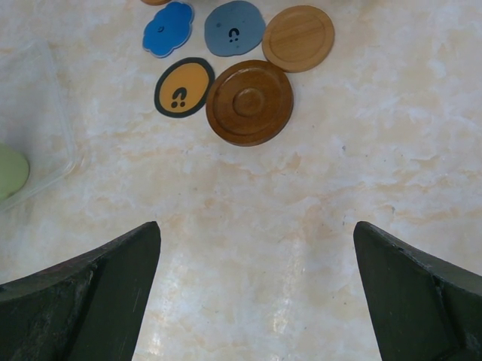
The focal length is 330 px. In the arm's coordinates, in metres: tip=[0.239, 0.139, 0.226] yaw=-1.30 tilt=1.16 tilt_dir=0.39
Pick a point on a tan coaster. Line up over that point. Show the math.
Tan coaster: pixel (299, 31)
Where the gripper would land: (311, 253)
Offset right in the image: about -0.004 m
Offset up in the image: about 0.268 m
Image right, in the arm's axes = (cos(yaw), sin(yaw)) = (cos(-1.30), sin(-1.30)) = (0.267, -0.964)
Image up, in the arm's axes = (-sin(yaw), cos(yaw)) = (0.964, 0.267)
Move = offset right * image right + offset up * image up = -0.004 * (0.267, -0.964) + 0.268 * (0.964, 0.267) = (0.257, 0.075) m
Goal = tip + move = (0.239, 0.139) + (0.257, 0.075) = (0.496, 0.214) m
Distance to move = sqrt(0.257^2 + 0.075^2) = 0.268 m
Already lined up (within 0.02 m)? 0.268 >= 0.02, so no
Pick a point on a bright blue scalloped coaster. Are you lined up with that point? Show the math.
Bright blue scalloped coaster: pixel (168, 29)
Where the gripper would land: (311, 253)
Offset right in the image: about -0.190 m
Offset up in the image: about 0.312 m
Image right, in the arm's axes = (cos(yaw), sin(yaw)) = (cos(-1.30), sin(-1.30)) = (0.267, -0.964)
Image up, in the arm's axes = (-sin(yaw), cos(yaw)) = (0.964, 0.267)
Move = offset right * image right + offset up * image up = -0.190 * (0.267, -0.964) + 0.312 * (0.964, 0.267) = (0.250, 0.266) m
Goal = tip + move = (0.239, 0.139) + (0.250, 0.266) = (0.489, 0.405) m
Distance to move = sqrt(0.250^2 + 0.266^2) = 0.365 m
Lined up (within 0.02 m)? 0.365 >= 0.02, so no
